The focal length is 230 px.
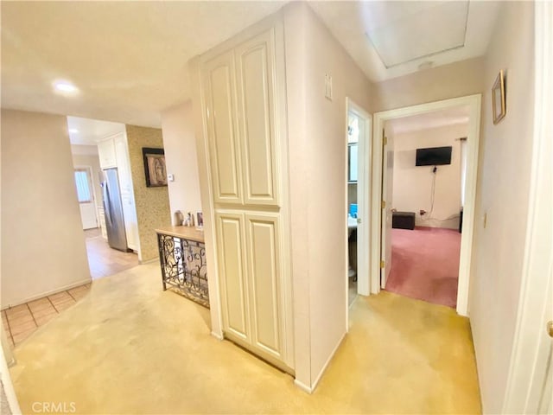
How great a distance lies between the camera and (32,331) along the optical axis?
7.59 ft

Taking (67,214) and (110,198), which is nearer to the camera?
(67,214)

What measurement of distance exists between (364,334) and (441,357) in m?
0.56

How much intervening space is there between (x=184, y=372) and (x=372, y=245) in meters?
2.13

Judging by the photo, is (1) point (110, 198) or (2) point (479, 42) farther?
(1) point (110, 198)

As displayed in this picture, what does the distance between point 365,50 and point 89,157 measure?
8.11m

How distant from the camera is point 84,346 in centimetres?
205

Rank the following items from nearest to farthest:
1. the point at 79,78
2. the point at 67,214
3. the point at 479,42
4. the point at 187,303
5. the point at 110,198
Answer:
the point at 479,42 < the point at 79,78 < the point at 187,303 < the point at 67,214 < the point at 110,198

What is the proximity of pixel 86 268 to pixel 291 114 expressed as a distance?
3.82 metres

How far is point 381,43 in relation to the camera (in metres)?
1.74

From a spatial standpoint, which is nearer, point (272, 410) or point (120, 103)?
point (272, 410)

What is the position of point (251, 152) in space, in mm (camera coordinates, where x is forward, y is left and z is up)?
(1561, 173, 371)

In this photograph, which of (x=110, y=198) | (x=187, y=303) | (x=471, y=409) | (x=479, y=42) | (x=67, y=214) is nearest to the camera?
(x=471, y=409)

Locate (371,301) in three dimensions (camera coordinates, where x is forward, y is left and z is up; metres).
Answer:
(2.56, -1.05, -1.04)

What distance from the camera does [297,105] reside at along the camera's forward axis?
1312mm

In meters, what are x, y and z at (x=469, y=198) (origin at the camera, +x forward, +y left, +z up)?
(2.12, -1.78, 0.08)

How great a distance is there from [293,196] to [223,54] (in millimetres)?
1141

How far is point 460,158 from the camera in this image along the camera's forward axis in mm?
5305

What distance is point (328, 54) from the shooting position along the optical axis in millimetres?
1535

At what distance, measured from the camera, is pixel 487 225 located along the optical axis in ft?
5.32

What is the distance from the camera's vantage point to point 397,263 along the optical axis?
11.8 feet

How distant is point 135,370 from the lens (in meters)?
1.77

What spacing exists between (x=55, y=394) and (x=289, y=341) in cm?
164
